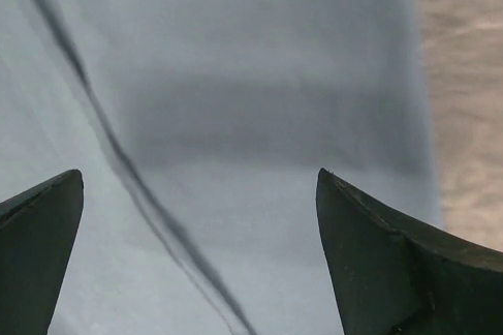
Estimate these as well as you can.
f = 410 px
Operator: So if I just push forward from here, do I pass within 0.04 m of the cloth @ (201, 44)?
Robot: Yes
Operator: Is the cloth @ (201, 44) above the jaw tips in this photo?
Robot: Yes
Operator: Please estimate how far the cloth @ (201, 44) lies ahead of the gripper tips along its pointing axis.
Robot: 5.7 cm
